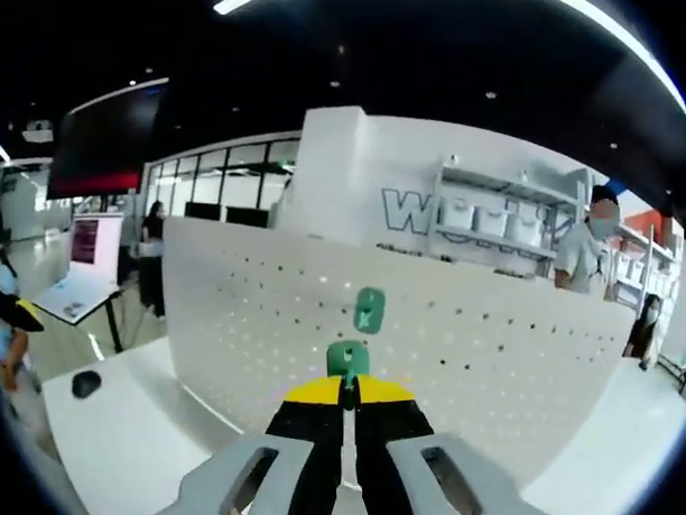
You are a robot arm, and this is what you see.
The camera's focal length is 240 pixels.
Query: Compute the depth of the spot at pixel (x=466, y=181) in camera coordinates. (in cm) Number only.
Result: 206.9
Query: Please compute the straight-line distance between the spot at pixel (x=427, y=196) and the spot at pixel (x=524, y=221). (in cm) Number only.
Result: 113.6
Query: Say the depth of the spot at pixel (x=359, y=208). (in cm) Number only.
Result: 278.4
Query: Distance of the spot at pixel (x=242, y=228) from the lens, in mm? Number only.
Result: 263
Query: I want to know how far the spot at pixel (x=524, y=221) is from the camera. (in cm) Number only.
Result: 160.6
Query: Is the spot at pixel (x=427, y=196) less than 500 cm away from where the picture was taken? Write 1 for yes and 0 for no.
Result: 1
